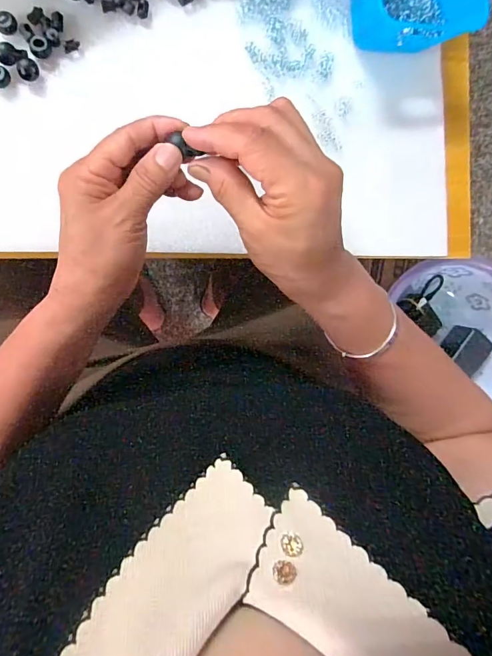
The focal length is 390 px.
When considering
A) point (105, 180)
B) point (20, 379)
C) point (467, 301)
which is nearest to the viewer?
point (105, 180)

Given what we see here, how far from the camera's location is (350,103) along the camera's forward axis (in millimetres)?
367

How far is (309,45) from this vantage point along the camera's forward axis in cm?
34.7

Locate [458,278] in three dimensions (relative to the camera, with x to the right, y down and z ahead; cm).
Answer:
(38.4, -10.3, 75.5)

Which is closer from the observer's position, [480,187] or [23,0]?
[23,0]

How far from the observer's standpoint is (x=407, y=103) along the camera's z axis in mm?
378

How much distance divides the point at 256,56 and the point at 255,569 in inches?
15.29

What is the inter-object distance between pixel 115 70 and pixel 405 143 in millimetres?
290

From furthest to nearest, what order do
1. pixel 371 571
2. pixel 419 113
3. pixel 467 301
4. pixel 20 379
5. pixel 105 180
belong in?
pixel 467 301, pixel 419 113, pixel 20 379, pixel 105 180, pixel 371 571

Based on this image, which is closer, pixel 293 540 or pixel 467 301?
pixel 293 540

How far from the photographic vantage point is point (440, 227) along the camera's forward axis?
1.315ft

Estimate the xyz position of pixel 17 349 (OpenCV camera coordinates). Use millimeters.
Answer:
(-148, 11, 245)

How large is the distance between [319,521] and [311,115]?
1.107 ft

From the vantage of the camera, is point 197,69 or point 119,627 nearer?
point 119,627

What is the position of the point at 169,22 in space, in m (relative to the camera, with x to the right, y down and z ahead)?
(-0.071, -0.283, 0.315)

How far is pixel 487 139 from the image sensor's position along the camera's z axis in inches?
38.52

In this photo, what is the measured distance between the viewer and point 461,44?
1.274 ft

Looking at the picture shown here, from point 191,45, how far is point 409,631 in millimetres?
421

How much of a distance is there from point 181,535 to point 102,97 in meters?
0.345

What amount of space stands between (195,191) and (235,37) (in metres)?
0.200

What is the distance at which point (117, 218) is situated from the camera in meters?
0.216

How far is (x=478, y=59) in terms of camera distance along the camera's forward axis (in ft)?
3.054

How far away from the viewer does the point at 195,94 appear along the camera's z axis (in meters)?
0.340
